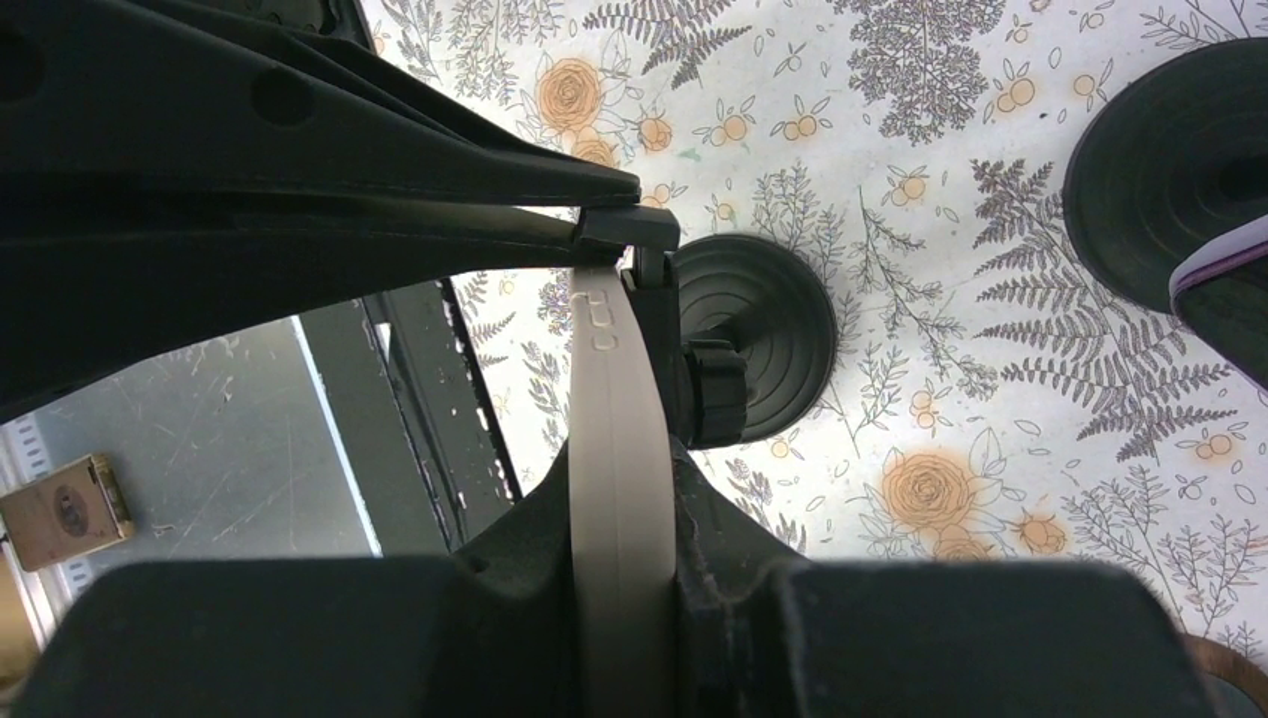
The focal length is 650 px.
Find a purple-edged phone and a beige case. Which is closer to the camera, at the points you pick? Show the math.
Purple-edged phone: pixel (1222, 275), depth ≈ 14.4 cm
Beige case: pixel (63, 515), depth ≈ 56.1 cm
Depths: 14.4 < 56.1
Closer to the camera: purple-edged phone
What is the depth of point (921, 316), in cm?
32.0
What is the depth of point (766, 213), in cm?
33.7
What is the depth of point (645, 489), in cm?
7.9
